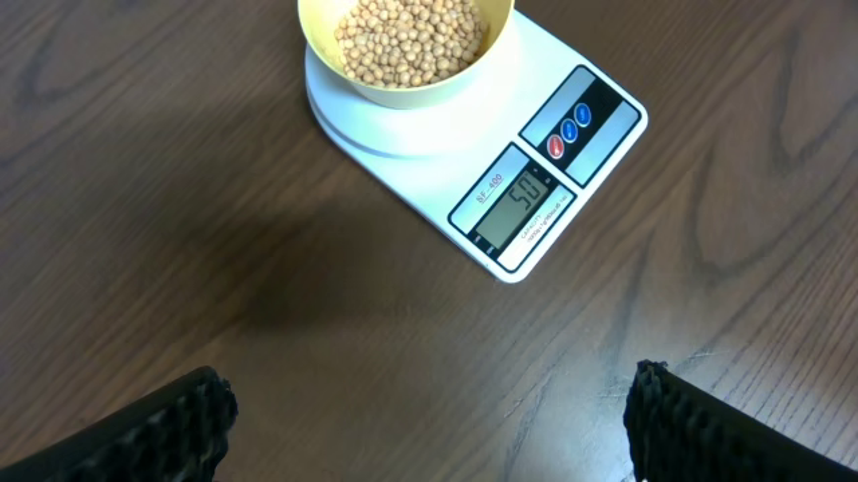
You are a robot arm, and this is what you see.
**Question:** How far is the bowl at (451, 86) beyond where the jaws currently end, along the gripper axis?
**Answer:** 177 mm

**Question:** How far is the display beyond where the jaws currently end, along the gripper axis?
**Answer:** 190 mm

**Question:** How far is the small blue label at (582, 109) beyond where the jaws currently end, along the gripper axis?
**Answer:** 224 mm

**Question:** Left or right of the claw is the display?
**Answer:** Right

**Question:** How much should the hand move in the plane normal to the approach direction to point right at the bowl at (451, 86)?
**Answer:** 11 mm to the right / 44 mm up

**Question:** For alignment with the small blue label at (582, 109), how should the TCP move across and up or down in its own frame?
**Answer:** 100 mm to the right / 25 mm up

